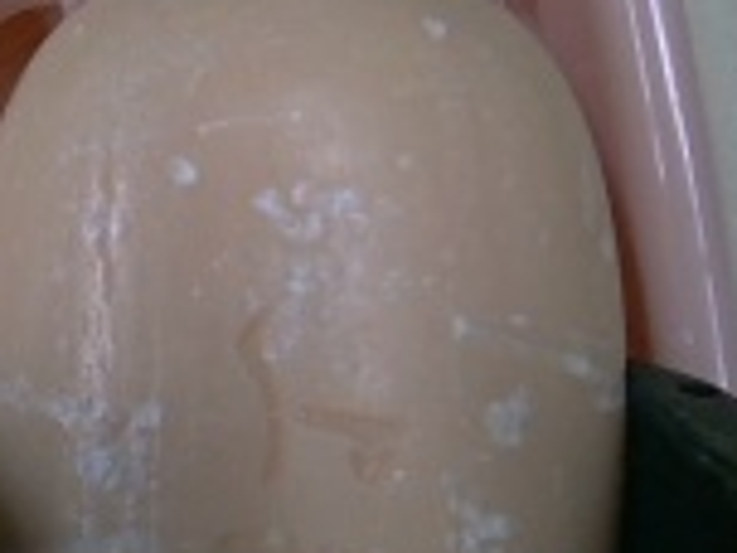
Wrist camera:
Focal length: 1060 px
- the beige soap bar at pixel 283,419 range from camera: 69 mm.
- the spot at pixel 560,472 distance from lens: 77 mm.
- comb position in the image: Comb not found.
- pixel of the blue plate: Not found.
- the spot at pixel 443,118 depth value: 76 mm.
